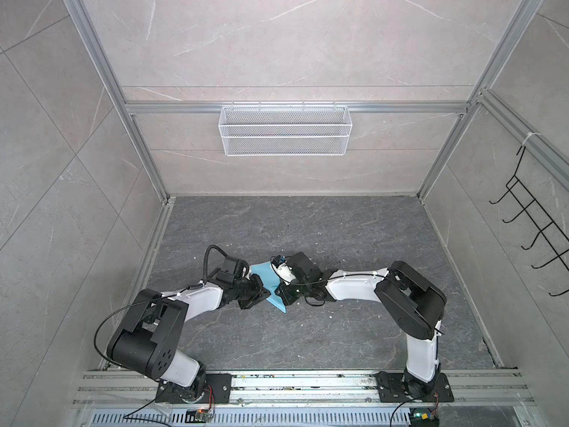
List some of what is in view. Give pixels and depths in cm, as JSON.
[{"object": "aluminium mounting rail", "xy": [107, 389], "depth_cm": 75.9}]
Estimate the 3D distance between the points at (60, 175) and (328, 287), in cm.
73.8
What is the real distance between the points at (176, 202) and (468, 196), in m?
1.19
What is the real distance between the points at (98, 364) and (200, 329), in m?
0.33
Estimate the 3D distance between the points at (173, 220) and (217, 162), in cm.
31.1
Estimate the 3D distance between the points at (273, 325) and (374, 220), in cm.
61.0
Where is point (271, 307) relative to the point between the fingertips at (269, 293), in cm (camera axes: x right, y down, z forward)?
0.5, 4.4, -0.6
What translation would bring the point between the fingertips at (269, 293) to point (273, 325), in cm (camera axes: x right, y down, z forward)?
1.5, 8.9, -4.4
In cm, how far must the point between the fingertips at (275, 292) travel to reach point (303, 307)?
10.4
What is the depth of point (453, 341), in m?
0.83
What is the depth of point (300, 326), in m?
0.86
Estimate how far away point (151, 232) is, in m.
1.17
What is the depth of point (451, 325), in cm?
86.4
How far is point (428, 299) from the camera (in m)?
0.52
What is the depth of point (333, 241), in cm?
107.8
